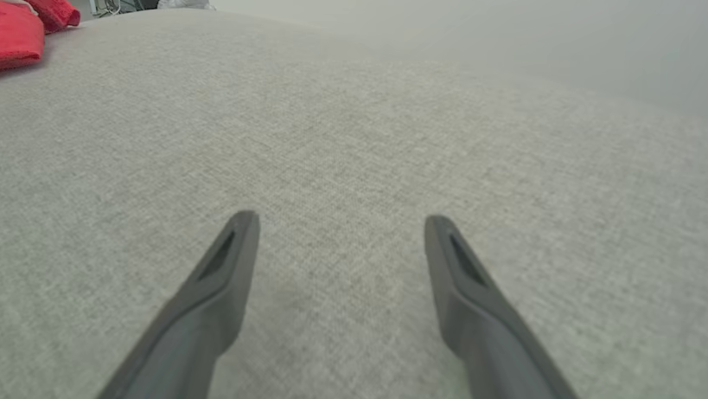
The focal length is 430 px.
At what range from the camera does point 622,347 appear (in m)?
0.097

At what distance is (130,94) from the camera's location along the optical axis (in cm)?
22.8

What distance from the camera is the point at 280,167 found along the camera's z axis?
163 millimetres

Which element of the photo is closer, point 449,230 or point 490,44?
point 449,230

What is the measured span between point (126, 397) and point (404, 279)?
7.3 cm

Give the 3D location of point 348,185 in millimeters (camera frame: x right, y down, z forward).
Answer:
(-2, -5, 152)

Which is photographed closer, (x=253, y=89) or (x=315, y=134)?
(x=315, y=134)

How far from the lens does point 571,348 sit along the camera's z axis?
0.097 m

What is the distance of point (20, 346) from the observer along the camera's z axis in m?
0.100

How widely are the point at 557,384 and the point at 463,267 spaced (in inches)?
1.23

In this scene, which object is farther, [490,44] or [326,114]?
[490,44]

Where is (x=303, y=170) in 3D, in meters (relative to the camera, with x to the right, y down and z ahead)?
(-0.019, -0.011, 0.160)

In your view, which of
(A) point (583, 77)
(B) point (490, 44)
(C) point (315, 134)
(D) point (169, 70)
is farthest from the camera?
(B) point (490, 44)

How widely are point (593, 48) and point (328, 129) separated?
16.30 inches

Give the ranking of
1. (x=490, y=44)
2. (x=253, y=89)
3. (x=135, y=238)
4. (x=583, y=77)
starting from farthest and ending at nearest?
(x=490, y=44) → (x=583, y=77) → (x=253, y=89) → (x=135, y=238)

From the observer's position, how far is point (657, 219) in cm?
13.3

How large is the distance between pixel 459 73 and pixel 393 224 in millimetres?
157

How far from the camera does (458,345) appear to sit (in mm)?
83

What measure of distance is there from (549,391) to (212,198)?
118mm

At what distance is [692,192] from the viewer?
0.478 ft

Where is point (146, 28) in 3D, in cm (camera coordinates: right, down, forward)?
(-18.3, -15.2, 36.6)

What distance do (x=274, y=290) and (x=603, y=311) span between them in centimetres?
8.4

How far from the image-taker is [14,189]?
155mm
